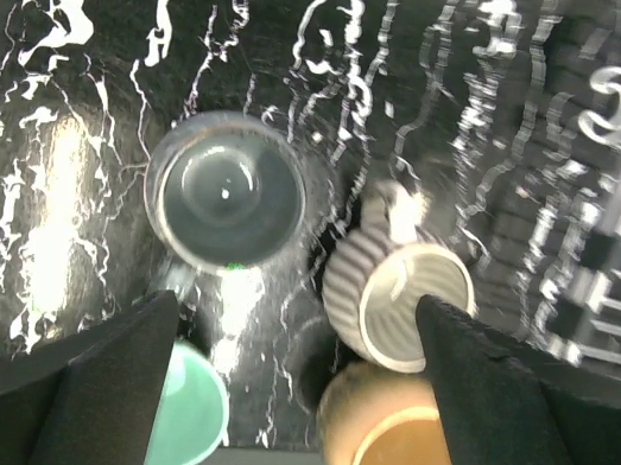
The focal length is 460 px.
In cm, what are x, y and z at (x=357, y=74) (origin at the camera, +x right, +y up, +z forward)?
(3.4, 11.5, 33.9)

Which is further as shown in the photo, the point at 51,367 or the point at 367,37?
the point at 367,37

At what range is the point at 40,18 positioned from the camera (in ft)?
0.92

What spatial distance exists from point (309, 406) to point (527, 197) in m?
0.26

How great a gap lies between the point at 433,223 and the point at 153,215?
0.23m

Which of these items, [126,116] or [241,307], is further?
[241,307]

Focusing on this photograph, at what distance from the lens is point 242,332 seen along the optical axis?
14.05 inches

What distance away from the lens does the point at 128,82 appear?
11.80 inches

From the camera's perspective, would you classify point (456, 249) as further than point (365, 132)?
Yes

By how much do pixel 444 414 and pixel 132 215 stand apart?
256 mm

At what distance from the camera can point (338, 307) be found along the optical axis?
1.021 feet

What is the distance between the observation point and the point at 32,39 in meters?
0.28

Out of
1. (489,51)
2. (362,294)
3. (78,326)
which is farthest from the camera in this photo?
(489,51)

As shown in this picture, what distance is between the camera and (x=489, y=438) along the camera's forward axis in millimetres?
97

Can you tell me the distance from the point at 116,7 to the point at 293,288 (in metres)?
0.23

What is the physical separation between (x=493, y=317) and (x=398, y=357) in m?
0.15

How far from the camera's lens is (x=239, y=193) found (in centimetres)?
32.9

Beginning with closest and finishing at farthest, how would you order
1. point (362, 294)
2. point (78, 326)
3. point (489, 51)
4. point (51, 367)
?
point (51, 367)
point (362, 294)
point (78, 326)
point (489, 51)

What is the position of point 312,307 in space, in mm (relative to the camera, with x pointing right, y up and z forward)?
(2, -60, 368)

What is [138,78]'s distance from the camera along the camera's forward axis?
0.30 metres

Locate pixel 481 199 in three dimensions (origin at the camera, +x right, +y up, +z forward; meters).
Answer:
(0.143, 0.027, 0.390)

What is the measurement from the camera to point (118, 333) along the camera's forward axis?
0.341 feet

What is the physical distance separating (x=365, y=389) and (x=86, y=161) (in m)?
0.25
